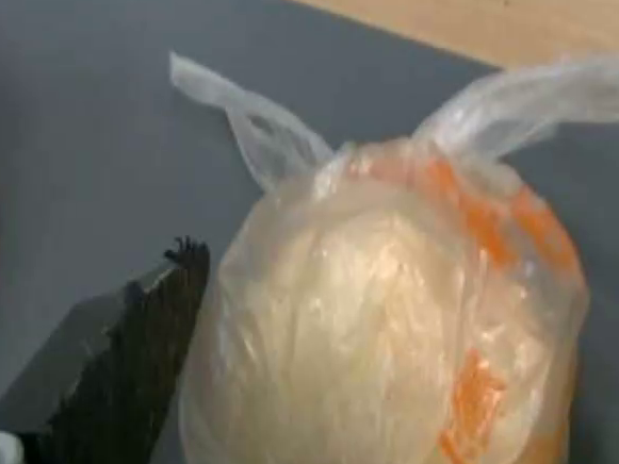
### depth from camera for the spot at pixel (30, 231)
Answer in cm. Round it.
~19 cm

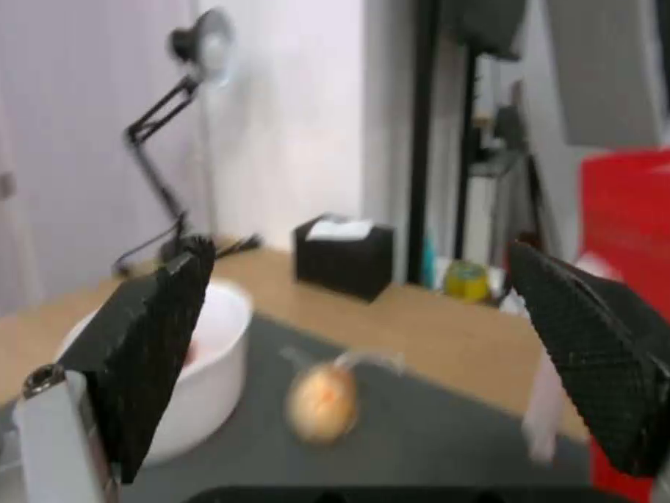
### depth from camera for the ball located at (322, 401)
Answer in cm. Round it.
~44 cm

